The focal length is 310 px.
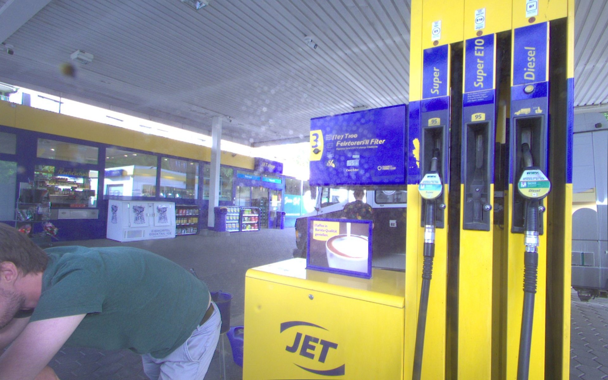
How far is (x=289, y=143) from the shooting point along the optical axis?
1640 cm

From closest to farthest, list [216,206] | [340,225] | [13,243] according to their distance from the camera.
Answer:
[340,225]
[13,243]
[216,206]

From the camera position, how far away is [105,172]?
982 centimetres

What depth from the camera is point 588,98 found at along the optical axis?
109 cm

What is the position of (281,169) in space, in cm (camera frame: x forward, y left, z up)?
(1682, 123, 137)

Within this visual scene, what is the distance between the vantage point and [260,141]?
1724 centimetres

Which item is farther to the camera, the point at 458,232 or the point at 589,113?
the point at 458,232

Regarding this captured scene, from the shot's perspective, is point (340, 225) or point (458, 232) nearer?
point (458, 232)

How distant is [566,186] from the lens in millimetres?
1213

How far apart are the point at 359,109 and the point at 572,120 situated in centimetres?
76

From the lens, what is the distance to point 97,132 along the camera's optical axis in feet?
31.2

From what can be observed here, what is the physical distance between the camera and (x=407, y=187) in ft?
3.93

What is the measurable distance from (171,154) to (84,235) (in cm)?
387

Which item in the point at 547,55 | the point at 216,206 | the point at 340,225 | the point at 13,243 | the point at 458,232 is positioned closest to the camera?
the point at 547,55

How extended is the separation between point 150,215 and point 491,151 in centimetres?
1065

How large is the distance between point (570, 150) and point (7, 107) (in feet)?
35.8

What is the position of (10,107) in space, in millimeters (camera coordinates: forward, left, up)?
(7842, 7409, 2134)

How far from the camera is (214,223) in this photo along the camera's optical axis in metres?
12.4

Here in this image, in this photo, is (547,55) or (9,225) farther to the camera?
(9,225)

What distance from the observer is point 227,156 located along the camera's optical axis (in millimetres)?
13946

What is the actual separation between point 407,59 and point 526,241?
14.0 ft

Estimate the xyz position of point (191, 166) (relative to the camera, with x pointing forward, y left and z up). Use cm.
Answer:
(1488, 541, 134)

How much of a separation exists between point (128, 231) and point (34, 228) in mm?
2168
